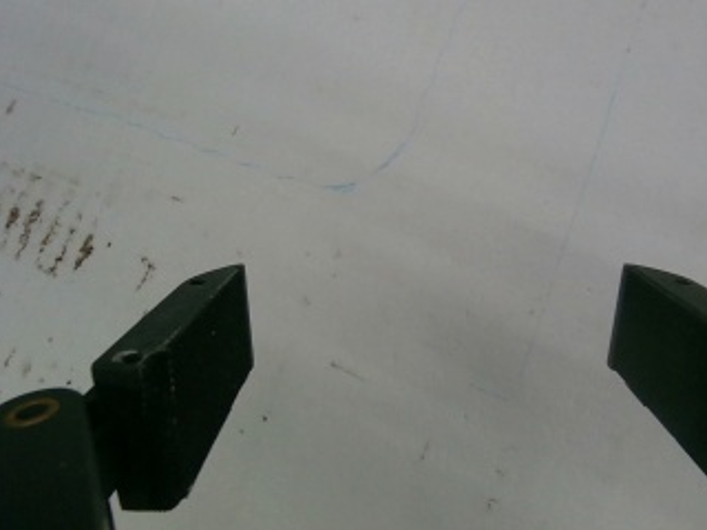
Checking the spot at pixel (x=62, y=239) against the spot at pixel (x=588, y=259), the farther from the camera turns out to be the spot at pixel (x=62, y=239).
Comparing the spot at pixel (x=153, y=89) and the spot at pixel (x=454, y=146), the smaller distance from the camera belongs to the spot at pixel (x=454, y=146).
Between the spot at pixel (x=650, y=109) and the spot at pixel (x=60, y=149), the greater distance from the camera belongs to the spot at pixel (x=60, y=149).
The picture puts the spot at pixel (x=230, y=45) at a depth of 230 mm.
